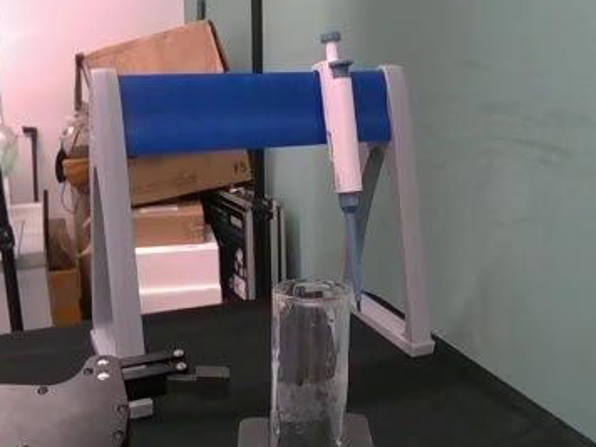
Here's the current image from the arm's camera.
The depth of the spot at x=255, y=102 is 0.58 metres.
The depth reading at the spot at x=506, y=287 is 1.02 metres.
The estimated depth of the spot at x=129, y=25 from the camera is 2.59 metres.
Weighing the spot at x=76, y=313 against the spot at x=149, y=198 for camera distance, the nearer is the spot at x=149, y=198.
